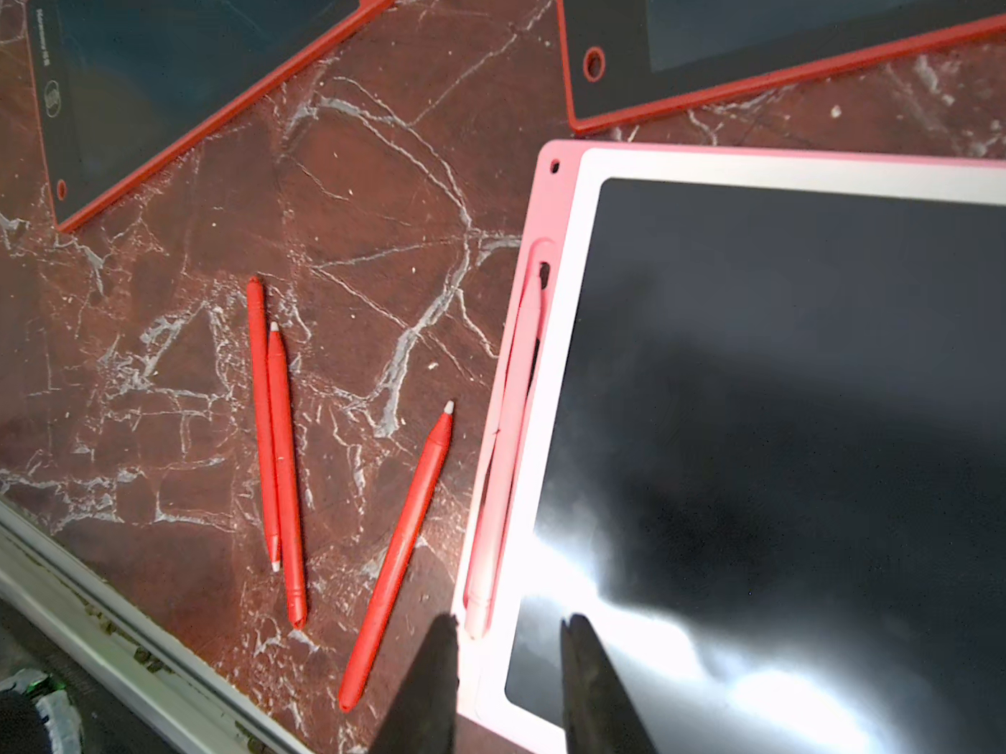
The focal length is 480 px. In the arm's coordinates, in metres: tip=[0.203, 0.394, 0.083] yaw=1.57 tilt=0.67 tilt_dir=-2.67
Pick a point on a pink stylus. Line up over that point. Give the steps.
Pink stylus: pixel (509, 447)
Spot straight below the gripper: (578, 557)
Error right in the picture ≈ -0.023 m
Error up in the picture ≈ 0.032 m
Picture right, in the arm's axes = (cos(yaw), sin(yaw)) = (cos(1.57), sin(1.57)) = (0.001, 1.000)
Picture up, in the arm's axes = (-sin(yaw), cos(yaw)) = (-1.000, 0.001)
Move = error right × picture right + error up × picture up = -0.023 × (0.001, 1.000) + 0.032 × (-1.000, 0.001) = (-0.032, -0.023) m
Goal = tip + move = (0.203, 0.394) + (-0.032, -0.023) = (0.171, 0.371) m
Distance to move = √((-0.032)² + (-0.023)²) = 0.039 m
Lined up before moving (within 0.02 m)? 0.039 ≥ 0.02, so no
